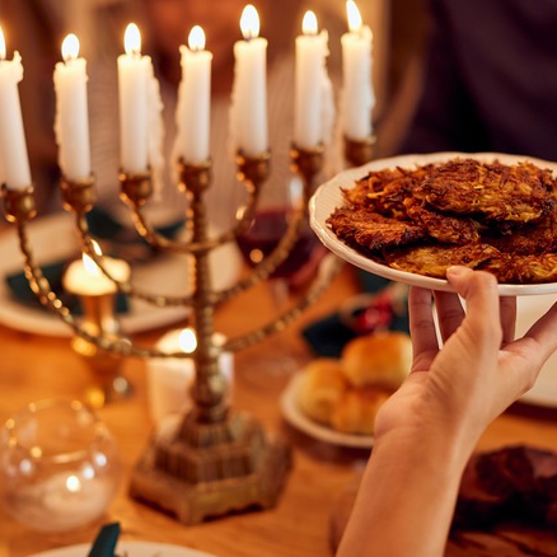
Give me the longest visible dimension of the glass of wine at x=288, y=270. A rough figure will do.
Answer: 18cm
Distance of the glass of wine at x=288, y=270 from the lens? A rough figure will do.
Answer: 131cm
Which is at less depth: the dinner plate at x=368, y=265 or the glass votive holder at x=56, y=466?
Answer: the dinner plate
